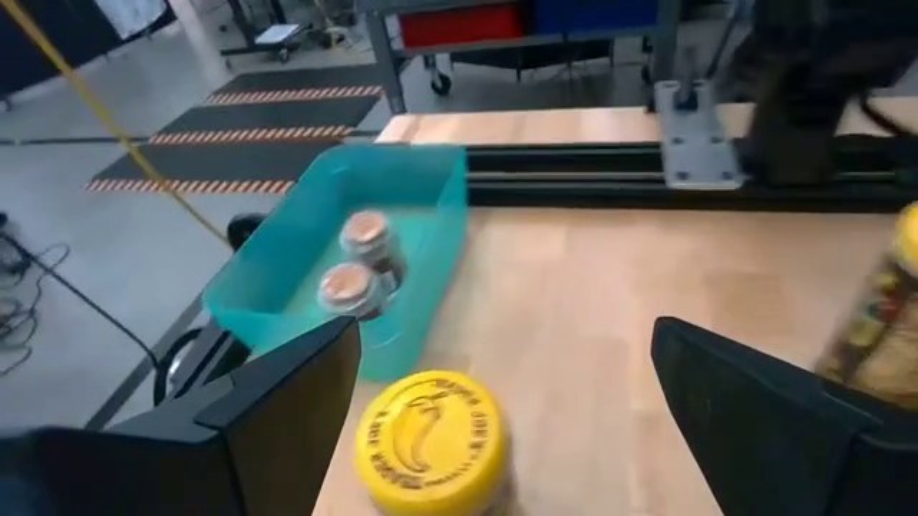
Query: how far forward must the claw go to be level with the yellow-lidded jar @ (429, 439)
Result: 0.7 in.
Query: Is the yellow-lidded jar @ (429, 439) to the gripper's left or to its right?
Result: Left.
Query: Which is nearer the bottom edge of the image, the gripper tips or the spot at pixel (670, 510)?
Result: The spot at pixel (670, 510).
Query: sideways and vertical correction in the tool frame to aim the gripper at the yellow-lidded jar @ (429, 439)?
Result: Left 0.8 in, down 1.7 in.
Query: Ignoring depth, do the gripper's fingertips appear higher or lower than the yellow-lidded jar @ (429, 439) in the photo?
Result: Higher.
